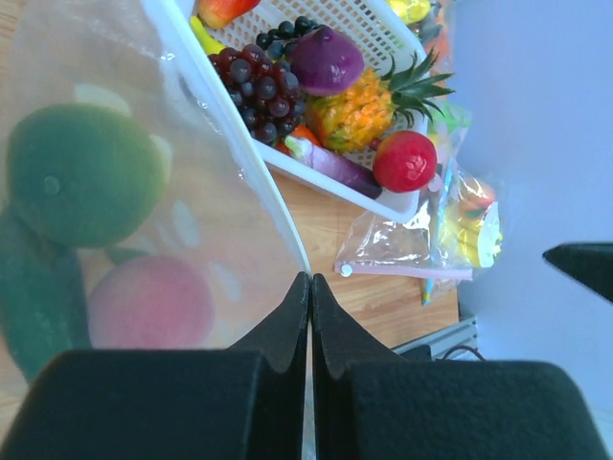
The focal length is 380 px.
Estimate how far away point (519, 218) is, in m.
0.747
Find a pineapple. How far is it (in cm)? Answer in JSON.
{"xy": [348, 120], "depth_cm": 42.9}
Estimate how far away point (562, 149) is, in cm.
69.0
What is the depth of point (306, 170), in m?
0.359
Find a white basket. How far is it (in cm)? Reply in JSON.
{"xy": [369, 21], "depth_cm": 47.7}
